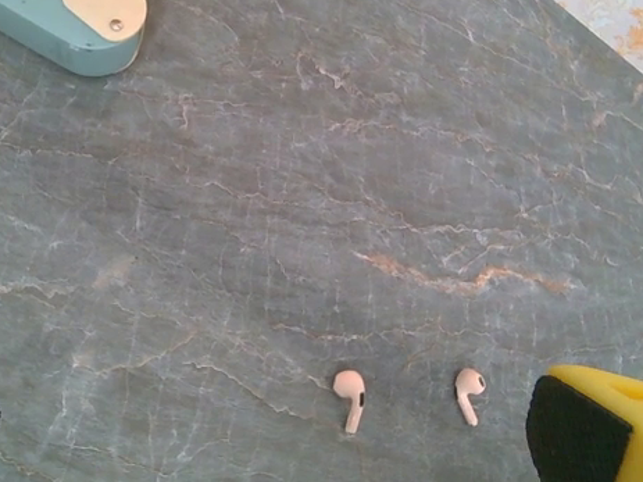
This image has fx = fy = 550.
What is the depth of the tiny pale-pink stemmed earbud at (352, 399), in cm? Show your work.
Real span ≈ 2.8 cm
Endpoints: (344, 370), (359, 423)
Apparent span = √((359 - 344)² + (423 - 370)²) = 55 px
Distance = focal length · real span / apparent span = 550 · 2.8 / 55 = 28.0 cm
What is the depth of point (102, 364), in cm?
26.7
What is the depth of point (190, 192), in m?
0.308
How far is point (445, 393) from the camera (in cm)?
33.0
